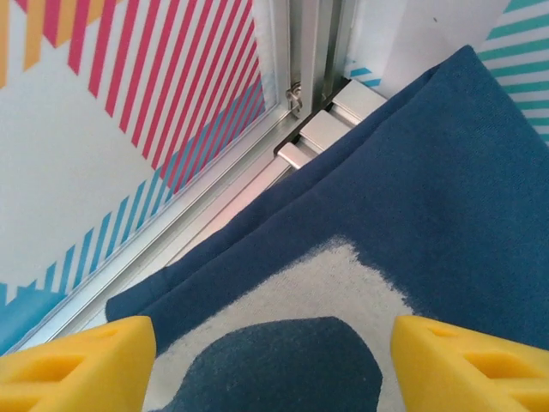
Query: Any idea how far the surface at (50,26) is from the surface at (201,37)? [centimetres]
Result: Somewhere around 6.4 cm.
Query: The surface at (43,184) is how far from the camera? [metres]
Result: Estimated at 0.137 m.
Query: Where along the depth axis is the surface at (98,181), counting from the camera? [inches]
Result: I'd say 6.3 in.
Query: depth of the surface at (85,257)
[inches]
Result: Its depth is about 7.3 in.
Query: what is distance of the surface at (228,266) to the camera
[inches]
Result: Close to 5.9 in.
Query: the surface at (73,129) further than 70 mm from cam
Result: Yes
